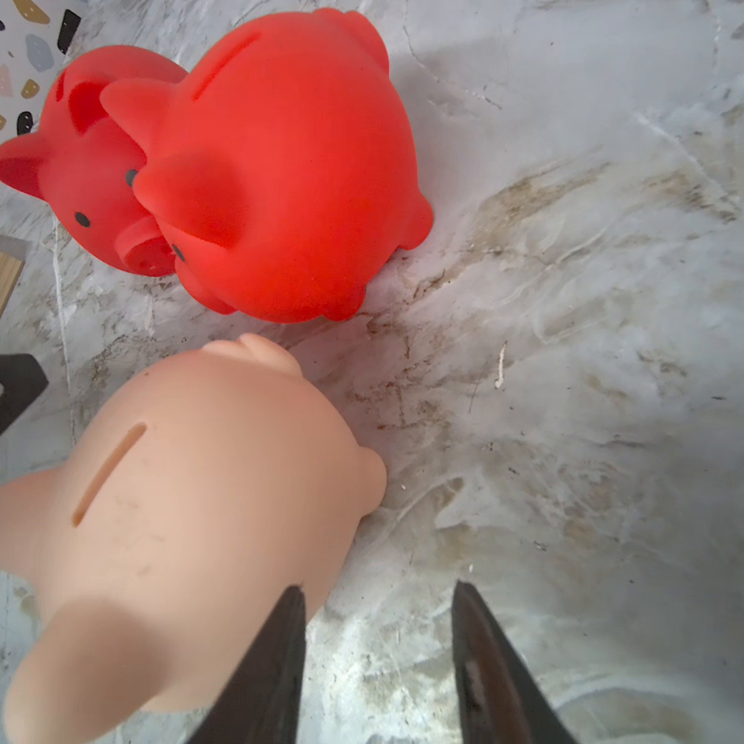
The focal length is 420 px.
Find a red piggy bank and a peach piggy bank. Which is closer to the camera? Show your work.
Red piggy bank: pixel (278, 190), depth ≈ 14.6 cm
Peach piggy bank: pixel (216, 487), depth ≈ 11.4 cm
Compare the depths: 11.4 < 14.6
Answer: peach piggy bank
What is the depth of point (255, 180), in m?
0.142
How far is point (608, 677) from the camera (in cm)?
13.6
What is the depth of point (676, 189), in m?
0.166
